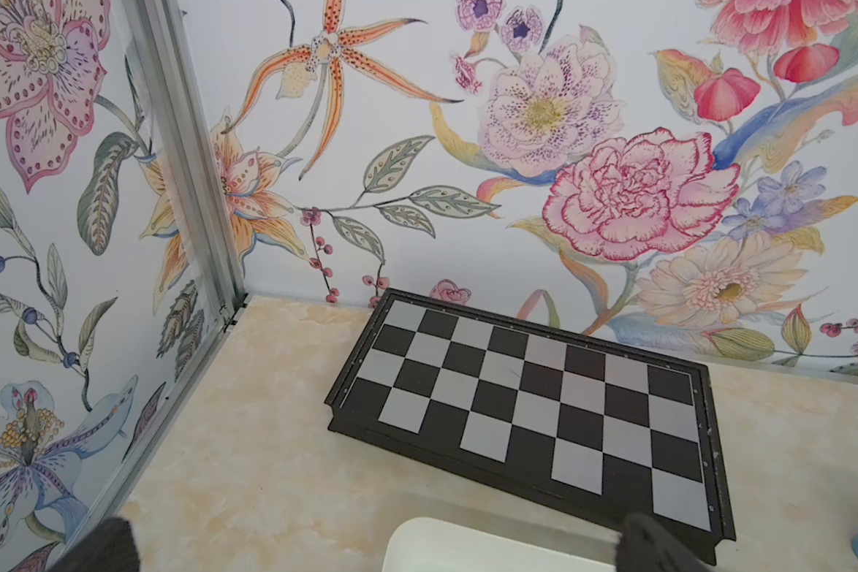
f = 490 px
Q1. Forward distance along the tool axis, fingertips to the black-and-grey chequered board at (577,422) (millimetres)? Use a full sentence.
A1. In the gripper's forward direction, the gap from the tips to the black-and-grey chequered board at (577,422) measures 248 millimetres.

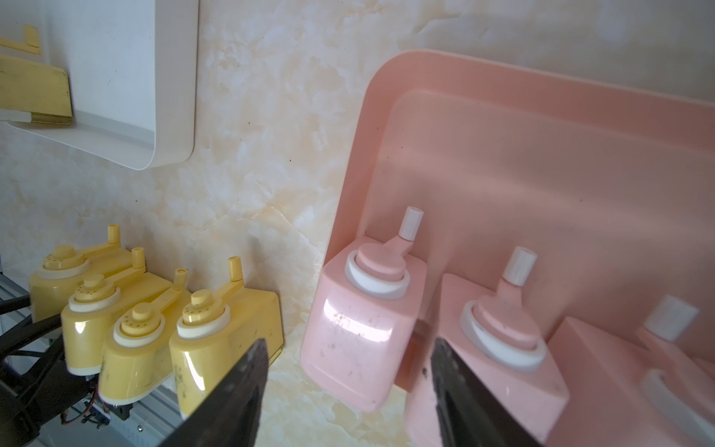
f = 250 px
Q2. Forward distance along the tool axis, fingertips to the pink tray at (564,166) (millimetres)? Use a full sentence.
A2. In the gripper's forward direction, the gap from the tips to the pink tray at (564,166) measures 81 millimetres.

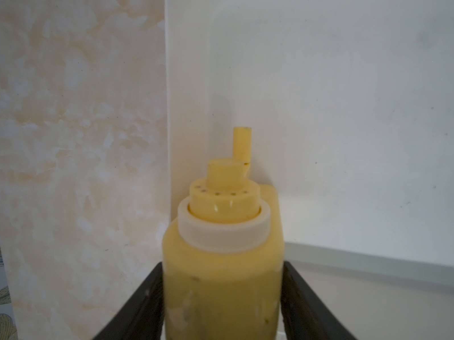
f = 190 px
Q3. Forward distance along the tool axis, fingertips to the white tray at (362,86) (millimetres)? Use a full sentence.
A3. In the gripper's forward direction, the gap from the tips to the white tray at (362,86) measures 55 millimetres.

